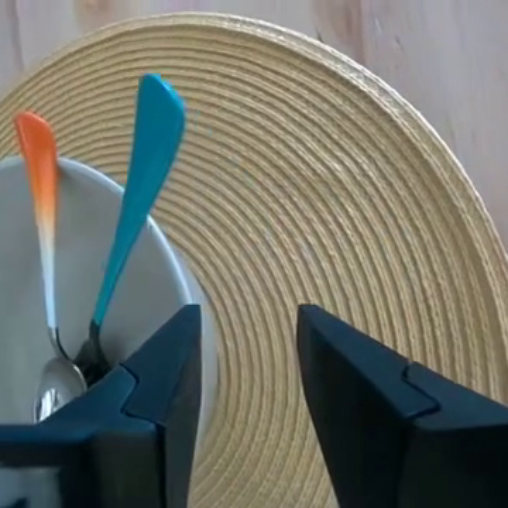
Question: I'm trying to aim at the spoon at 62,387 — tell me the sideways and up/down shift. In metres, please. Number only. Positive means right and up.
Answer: [-0.087, -0.088]

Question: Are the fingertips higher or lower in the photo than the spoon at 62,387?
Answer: higher

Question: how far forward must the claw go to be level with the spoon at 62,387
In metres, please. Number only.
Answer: 0.094

